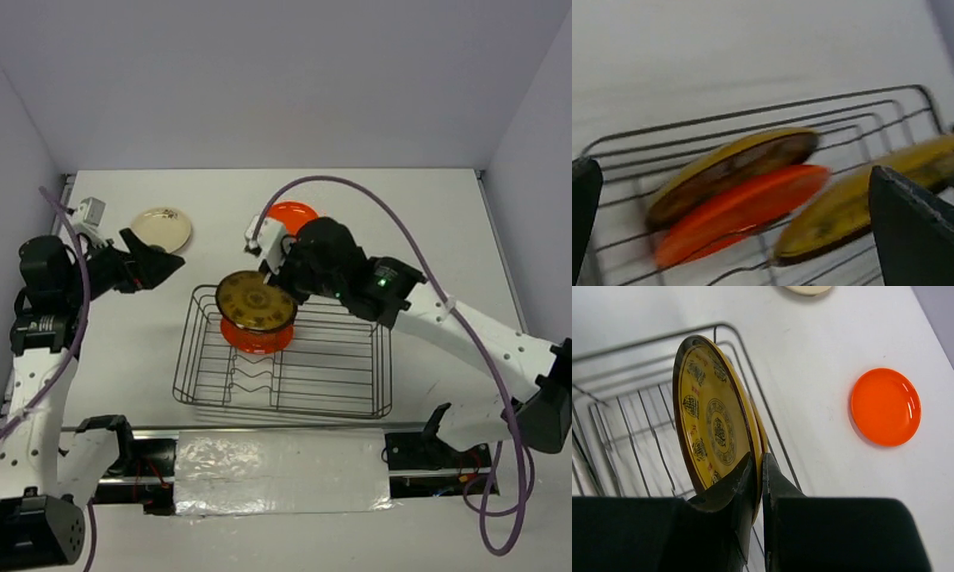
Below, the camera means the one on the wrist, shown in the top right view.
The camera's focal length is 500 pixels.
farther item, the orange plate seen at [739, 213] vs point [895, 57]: Point [895, 57].
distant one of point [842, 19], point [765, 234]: Point [842, 19].
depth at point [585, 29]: 42.2cm.
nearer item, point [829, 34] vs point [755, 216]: Point [755, 216].
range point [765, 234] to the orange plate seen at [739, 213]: 14.6cm.
